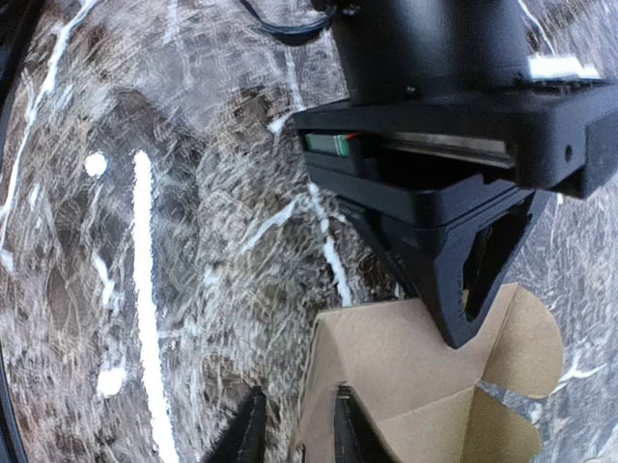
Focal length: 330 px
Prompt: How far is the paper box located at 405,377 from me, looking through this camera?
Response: About 12 centimeters

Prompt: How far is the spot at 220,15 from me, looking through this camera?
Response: About 17 centimeters

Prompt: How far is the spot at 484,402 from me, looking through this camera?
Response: About 14 centimeters

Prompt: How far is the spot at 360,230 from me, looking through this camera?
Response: About 11 centimeters

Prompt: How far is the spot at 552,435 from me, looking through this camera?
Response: About 16 centimeters

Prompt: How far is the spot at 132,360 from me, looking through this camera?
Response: About 14 centimeters

